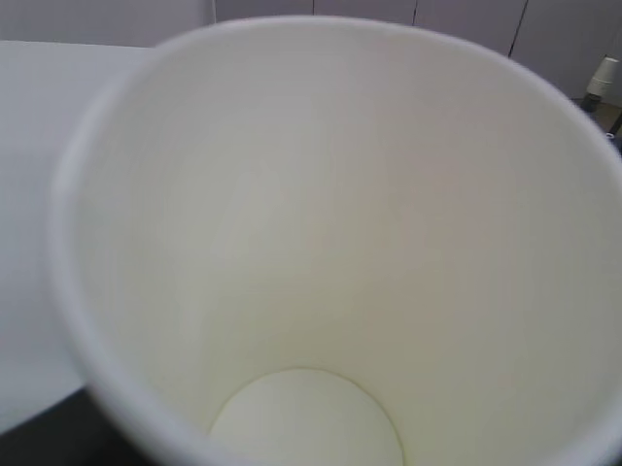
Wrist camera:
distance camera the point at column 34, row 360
21.7 centimeters
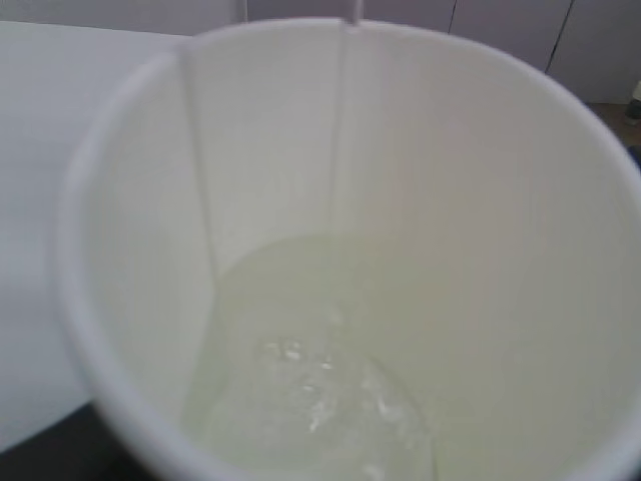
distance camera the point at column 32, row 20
55.6 centimeters
